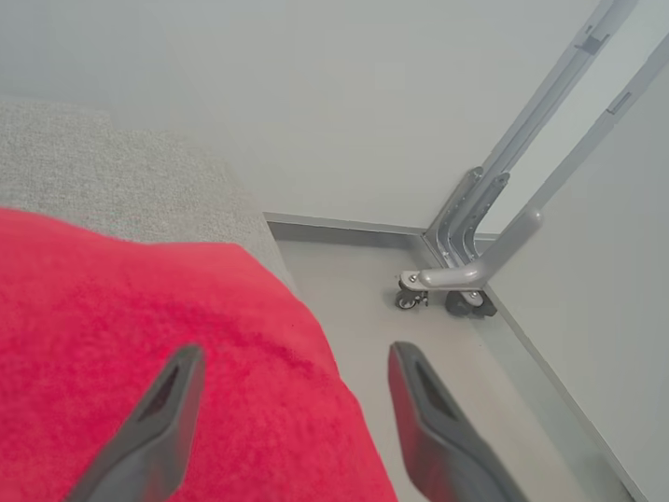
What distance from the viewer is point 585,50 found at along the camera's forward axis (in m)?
0.77

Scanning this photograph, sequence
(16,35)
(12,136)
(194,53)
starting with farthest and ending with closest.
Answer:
(194,53)
(16,35)
(12,136)

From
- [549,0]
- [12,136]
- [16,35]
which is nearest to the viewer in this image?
[12,136]

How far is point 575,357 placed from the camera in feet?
2.32

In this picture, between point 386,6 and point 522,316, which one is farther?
point 522,316

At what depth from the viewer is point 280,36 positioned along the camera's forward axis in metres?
0.62

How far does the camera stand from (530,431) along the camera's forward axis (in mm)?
732

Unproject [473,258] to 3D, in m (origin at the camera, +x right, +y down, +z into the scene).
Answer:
(0.279, 0.019, 0.971)

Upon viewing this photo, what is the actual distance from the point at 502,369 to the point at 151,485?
0.83 m

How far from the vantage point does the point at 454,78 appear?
2.450 ft

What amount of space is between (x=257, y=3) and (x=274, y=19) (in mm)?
29

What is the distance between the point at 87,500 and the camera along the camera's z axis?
60 mm

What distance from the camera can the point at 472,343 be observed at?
33.01 inches

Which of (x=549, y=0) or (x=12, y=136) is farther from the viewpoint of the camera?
(x=549, y=0)

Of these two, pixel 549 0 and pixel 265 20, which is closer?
pixel 265 20

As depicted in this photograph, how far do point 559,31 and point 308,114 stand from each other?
0.39 meters

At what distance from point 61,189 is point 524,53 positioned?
719 mm

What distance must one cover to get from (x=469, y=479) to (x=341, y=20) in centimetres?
64.7

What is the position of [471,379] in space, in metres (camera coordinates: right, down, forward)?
(0.227, 0.215, 0.769)

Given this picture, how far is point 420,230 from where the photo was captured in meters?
0.97

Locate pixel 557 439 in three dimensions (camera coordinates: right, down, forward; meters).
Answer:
(0.361, 0.307, 0.743)

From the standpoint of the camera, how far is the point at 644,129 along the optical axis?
0.66 meters

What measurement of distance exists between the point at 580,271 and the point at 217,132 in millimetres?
567
